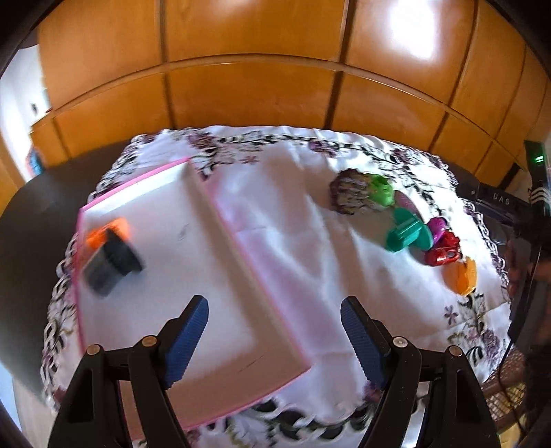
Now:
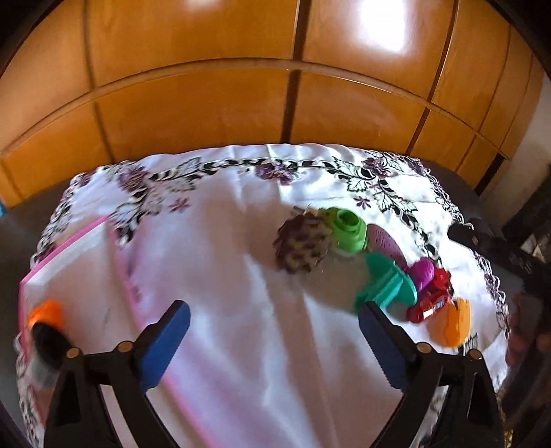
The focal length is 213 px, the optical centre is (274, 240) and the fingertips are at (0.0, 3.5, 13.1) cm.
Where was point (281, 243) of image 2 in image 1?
[332, 191]
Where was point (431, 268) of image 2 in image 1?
[443, 226]
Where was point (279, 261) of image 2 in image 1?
[331, 203]
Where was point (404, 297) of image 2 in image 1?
[423, 244]
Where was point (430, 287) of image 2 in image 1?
[442, 242]
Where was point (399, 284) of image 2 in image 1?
[418, 229]
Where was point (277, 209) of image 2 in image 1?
[326, 171]
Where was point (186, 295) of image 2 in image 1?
[260, 218]
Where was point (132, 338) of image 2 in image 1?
[214, 245]
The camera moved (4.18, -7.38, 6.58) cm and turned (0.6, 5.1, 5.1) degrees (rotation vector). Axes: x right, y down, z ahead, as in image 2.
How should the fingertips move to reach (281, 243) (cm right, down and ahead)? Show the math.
Match in image 1: (332, 191)
Lens distortion: too large to triangulate
Depth ≈ 19.1 cm
Right of the camera = (x - centre x) * depth / focal length = (281 - 274) * 19.1 / 213 = 0.6 cm
Down from the camera = (y - centre y) * depth / focal length = (243 - 240) * 19.1 / 213 = 0.3 cm
Offset = (right, down, depth) - fingertips = (0.6, 0.3, 19.1) - (0.0, 3.5, 13.1) = (0.6, -3.2, 6.0) cm
Would the fingertips close on that exact spot? no
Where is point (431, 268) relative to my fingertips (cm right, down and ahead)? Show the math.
Match in image 1: (443, 226)
Lens distortion: too large to triangulate
Depth ≈ 19.1 cm
Right of the camera ≈ 17.8 cm
Down from the camera ≈ 3.1 cm
Offset = (right, down, depth) - fingertips = (17.8, 3.1, 19.1) - (0.0, 3.5, 13.1) = (17.8, -0.4, 6.0) cm
Would the fingertips close on that exact spot? no
